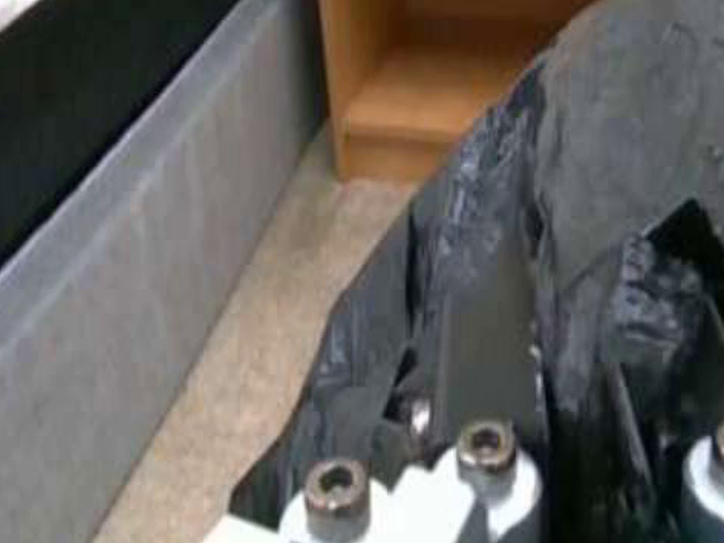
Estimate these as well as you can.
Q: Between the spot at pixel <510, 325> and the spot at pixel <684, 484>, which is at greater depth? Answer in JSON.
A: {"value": "spot at pixel <510, 325>"}
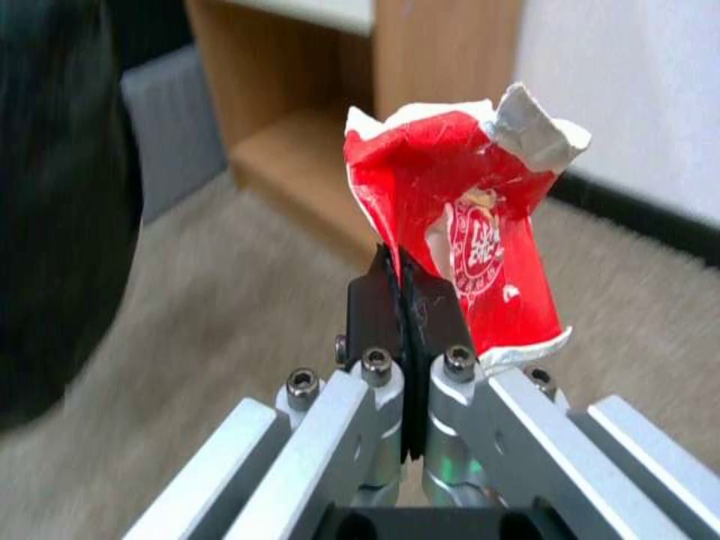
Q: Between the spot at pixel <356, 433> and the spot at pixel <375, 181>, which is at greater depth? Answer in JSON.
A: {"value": "spot at pixel <375, 181>"}
